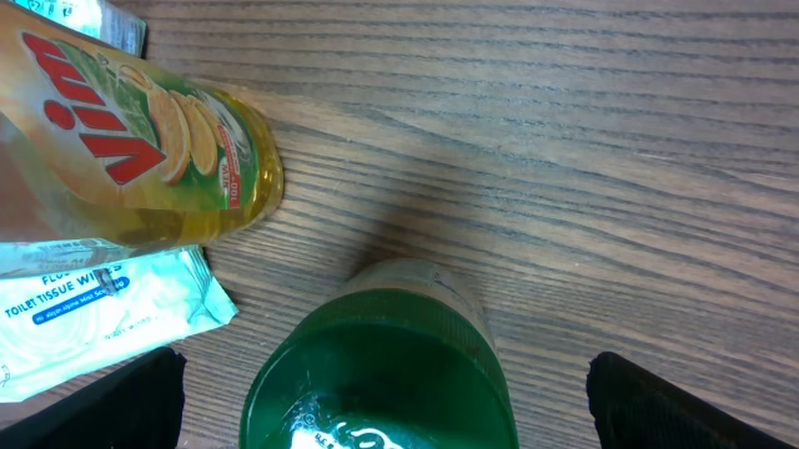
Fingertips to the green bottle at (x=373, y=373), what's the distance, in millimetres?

approximately 8 millimeters

